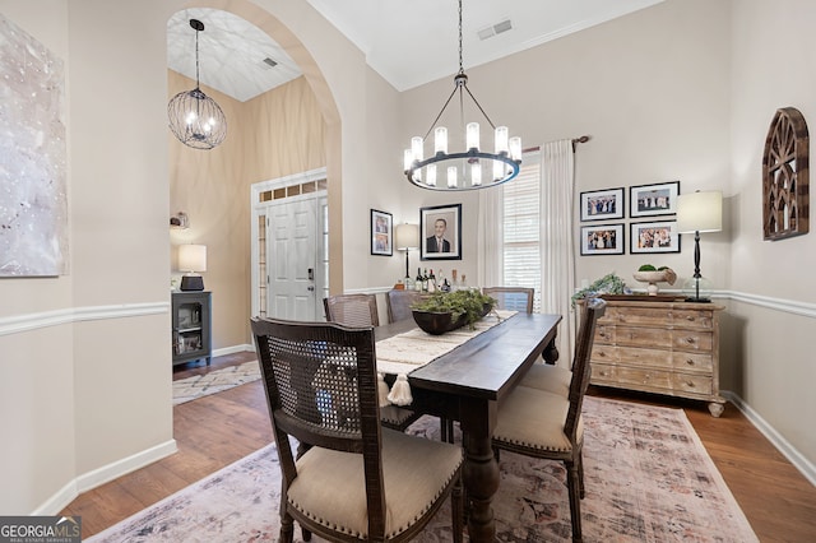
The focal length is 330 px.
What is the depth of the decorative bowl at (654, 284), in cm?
289.3
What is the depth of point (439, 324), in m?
1.791
